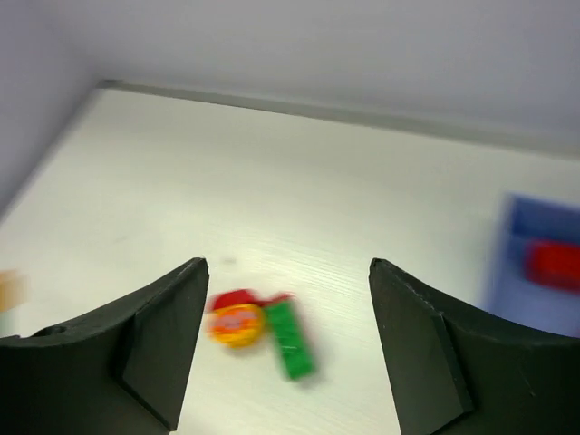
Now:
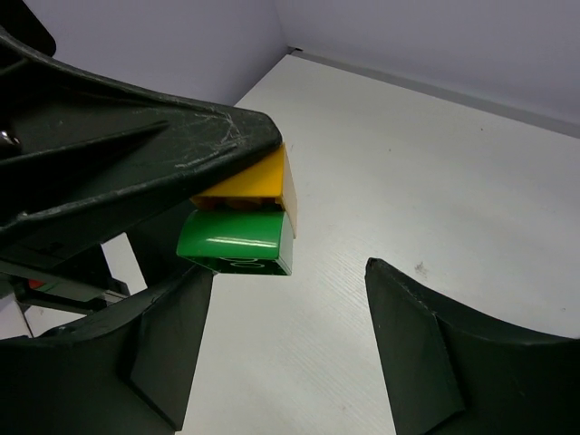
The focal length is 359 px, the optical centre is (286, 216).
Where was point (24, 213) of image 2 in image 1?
moved
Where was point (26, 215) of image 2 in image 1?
moved
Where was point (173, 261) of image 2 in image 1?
moved
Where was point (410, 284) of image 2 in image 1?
on the gripper
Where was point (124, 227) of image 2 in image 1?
moved
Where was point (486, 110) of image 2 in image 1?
[259, 105]
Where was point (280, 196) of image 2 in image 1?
moved
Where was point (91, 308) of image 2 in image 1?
moved
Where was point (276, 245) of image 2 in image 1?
moved
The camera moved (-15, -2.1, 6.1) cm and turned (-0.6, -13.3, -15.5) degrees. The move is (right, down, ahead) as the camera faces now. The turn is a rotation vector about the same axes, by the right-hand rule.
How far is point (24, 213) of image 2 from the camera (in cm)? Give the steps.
Match in image 1: it moved, so can't triangulate
Depth by eye ≈ 9.0 cm
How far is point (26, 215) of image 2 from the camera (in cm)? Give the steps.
Match in image 1: it moved, so can't triangulate
Depth by eye ≈ 8.8 cm
